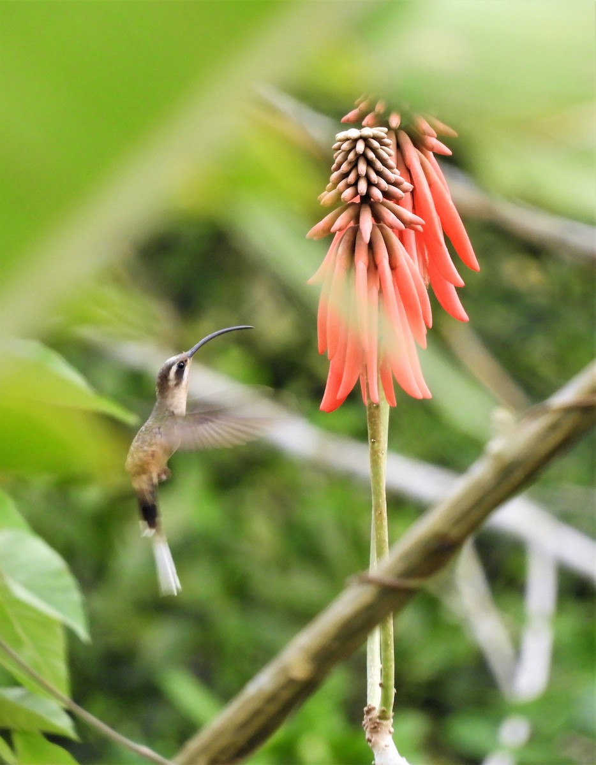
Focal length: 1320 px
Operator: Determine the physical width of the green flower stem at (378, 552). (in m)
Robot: about 0.009 meters
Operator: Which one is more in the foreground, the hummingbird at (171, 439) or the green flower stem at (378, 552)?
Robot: the green flower stem
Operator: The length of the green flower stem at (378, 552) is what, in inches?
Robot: about 5.6 inches
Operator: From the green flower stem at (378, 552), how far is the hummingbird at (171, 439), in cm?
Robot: about 19.5 centimeters
